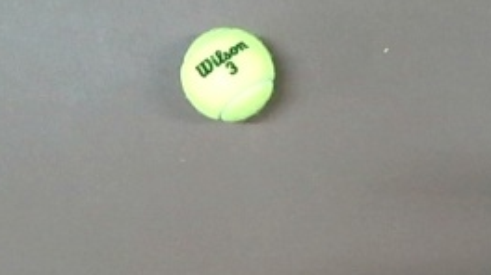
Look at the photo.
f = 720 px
The estimated width of the ball near (227,69) is 67 mm.
